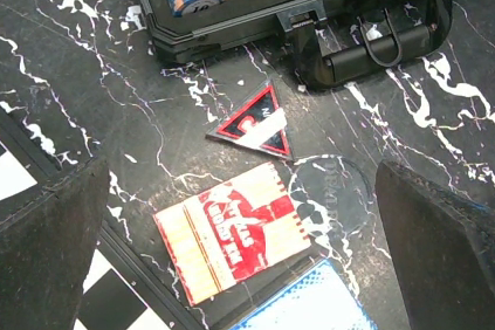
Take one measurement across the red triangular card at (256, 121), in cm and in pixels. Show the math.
True span: about 5.5 cm
Endpoints: (249, 147), (269, 81)
Span in the image = sqrt((269 - 249)^2 + (147 - 81)^2) = 69 px
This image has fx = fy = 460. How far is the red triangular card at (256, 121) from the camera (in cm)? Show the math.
Distance from the camera = focal length * true span / span in the image = 460 * 5.5 / 69 = 36.7 cm
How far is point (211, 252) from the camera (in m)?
0.306
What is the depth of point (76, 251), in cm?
12.2
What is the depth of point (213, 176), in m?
0.342
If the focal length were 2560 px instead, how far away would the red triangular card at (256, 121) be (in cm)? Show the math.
Distance from the camera = focal length * true span / span in the image = 2560 * 5.5 / 69 = 204.1 cm
